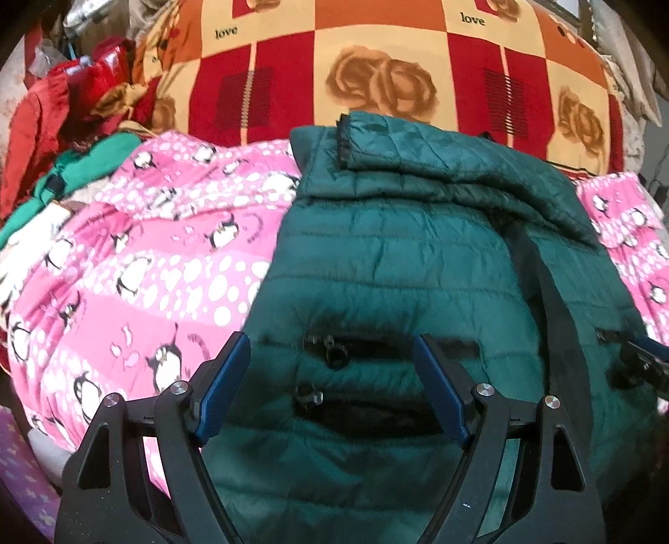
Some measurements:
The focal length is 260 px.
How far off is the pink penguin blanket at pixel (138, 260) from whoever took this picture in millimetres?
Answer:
about 225 millimetres
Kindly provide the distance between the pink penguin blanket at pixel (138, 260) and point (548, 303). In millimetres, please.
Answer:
about 385 millimetres
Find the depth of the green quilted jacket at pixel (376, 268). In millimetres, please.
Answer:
about 182 millimetres
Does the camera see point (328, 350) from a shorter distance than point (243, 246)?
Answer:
yes
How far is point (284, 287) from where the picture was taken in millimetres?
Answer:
about 172 millimetres
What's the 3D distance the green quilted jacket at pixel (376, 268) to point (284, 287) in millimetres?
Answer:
about 66 millimetres
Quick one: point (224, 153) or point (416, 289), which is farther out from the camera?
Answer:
point (224, 153)
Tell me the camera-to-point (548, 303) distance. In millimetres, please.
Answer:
about 142 millimetres
